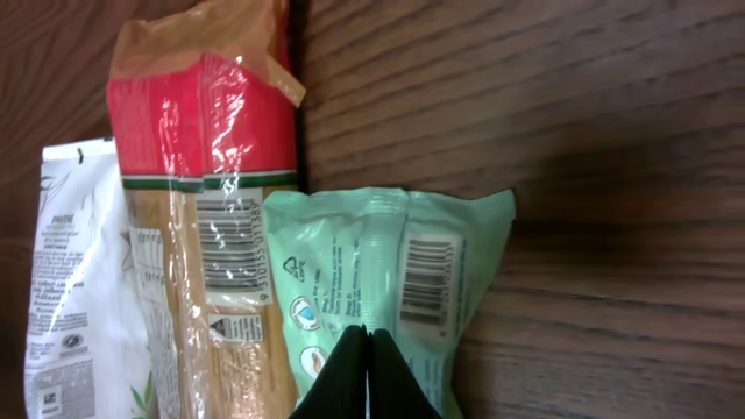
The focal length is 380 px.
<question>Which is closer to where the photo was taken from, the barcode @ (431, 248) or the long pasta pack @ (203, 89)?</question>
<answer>The barcode</answer>
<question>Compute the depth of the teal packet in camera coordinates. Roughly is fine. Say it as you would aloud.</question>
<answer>Eleven centimetres</answer>
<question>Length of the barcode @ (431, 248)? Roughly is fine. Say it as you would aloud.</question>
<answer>Three centimetres</answer>
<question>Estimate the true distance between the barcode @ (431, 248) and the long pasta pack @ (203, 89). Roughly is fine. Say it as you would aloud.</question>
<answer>Ten centimetres</answer>
